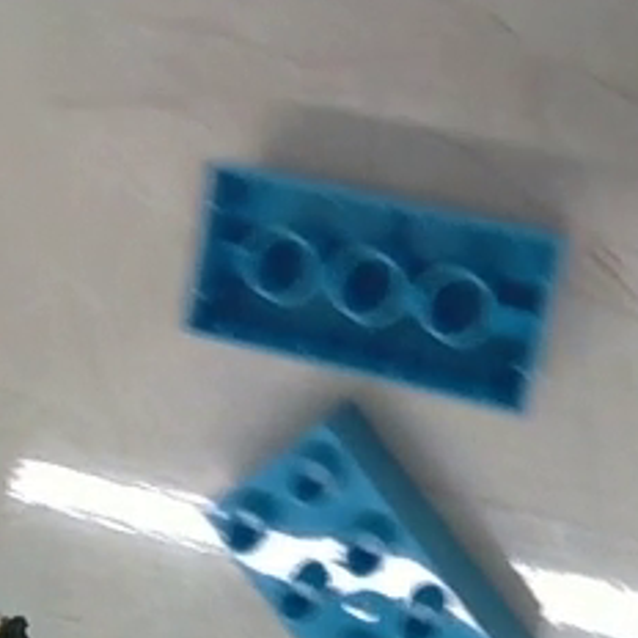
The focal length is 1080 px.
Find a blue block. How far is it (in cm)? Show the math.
Location: (328, 273)
Edges: (203, 243), (543, 323)
Apparent size = sqrt((543 - 203)^2 + (323 - 243)^2) = 349 px
True size: about 6.2 cm
Distance = focal length * true size / apparent size = 1080 * 6.2 / 349 = 19.2 cm
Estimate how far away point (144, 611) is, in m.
0.23
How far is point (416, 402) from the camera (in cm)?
21.2
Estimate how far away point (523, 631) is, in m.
0.21
